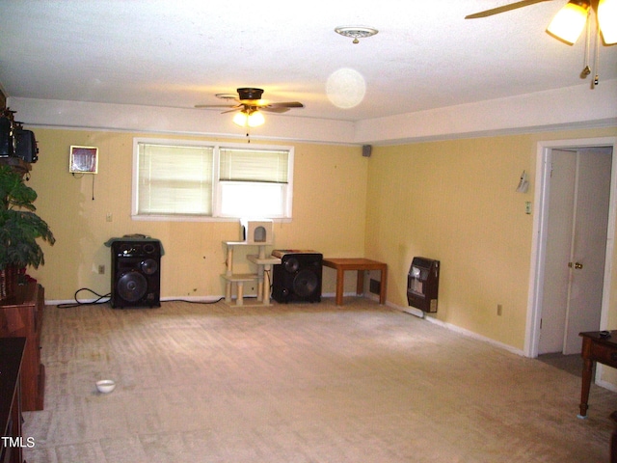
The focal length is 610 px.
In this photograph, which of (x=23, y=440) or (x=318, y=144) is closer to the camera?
(x=23, y=440)

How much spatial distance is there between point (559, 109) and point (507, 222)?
1.29 meters

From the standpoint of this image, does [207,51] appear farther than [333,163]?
No

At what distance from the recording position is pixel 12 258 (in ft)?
12.7

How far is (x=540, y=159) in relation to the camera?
18.7 feet

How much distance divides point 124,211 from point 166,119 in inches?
49.1

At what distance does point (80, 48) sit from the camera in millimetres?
4184

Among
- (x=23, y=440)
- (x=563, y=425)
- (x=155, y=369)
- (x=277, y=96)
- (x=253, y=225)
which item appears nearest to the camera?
(x=23, y=440)

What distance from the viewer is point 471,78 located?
485 cm

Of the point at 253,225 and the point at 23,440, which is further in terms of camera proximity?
the point at 253,225

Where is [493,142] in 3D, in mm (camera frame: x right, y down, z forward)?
(1901, -918, 6281)

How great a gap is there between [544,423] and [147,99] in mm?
5121

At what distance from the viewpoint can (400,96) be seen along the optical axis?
588cm

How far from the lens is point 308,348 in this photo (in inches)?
228

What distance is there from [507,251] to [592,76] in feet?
6.63

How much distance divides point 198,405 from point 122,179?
13.2ft

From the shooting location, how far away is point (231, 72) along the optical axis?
4.91 meters

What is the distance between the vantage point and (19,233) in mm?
3936

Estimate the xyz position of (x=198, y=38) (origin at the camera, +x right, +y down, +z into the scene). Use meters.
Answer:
(-0.69, -1.20, 3.79)

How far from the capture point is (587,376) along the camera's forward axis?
4168mm

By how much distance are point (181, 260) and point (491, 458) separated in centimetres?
509

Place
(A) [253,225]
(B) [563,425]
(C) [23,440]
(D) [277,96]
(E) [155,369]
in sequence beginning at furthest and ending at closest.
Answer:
(A) [253,225]
(D) [277,96]
(E) [155,369]
(B) [563,425]
(C) [23,440]

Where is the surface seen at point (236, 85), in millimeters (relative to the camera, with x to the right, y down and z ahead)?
(-654, -1329, 5551)
